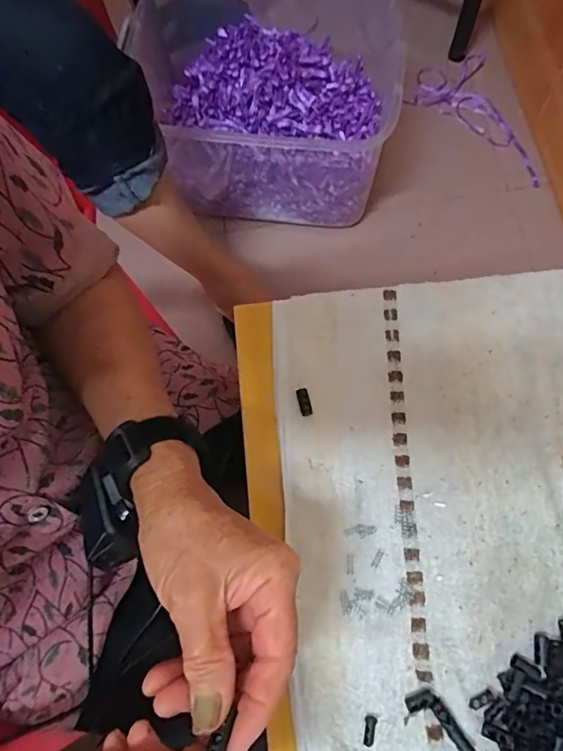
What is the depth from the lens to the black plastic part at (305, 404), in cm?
38.7
